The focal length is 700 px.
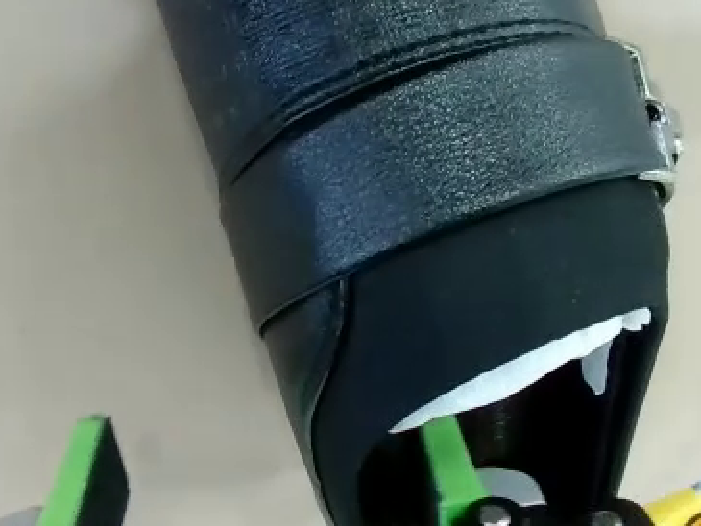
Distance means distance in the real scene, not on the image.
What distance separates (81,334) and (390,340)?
11.9 centimetres

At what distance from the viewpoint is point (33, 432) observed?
19.3cm

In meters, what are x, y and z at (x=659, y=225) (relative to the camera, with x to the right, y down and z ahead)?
(0.048, -0.005, 0.101)

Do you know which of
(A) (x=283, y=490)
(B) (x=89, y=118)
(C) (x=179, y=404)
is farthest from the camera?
(A) (x=283, y=490)

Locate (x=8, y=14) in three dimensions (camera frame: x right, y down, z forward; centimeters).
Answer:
(-7.8, -5.8, 14.0)

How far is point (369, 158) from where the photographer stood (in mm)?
92

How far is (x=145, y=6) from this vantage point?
0.486 feet

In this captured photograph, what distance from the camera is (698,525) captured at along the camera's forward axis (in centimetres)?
45.7

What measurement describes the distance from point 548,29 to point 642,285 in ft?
0.128

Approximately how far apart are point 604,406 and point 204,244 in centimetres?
10.7

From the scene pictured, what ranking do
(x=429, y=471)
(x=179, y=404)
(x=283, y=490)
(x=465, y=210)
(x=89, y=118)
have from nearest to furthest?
(x=465, y=210), (x=429, y=471), (x=89, y=118), (x=179, y=404), (x=283, y=490)

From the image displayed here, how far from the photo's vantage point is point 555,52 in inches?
3.61

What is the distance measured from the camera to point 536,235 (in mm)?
90

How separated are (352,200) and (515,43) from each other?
32 millimetres

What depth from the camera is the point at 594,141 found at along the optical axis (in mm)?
92

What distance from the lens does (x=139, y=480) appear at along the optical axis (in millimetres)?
211

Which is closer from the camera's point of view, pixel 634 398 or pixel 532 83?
pixel 532 83

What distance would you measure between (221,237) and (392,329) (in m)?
0.096

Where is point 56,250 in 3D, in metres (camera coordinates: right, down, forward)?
(-0.076, -0.003, 0.169)

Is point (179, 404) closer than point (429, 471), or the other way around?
point (429, 471)

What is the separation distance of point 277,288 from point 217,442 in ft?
0.410

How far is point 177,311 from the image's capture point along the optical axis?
0.186 metres

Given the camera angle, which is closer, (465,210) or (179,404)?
(465,210)
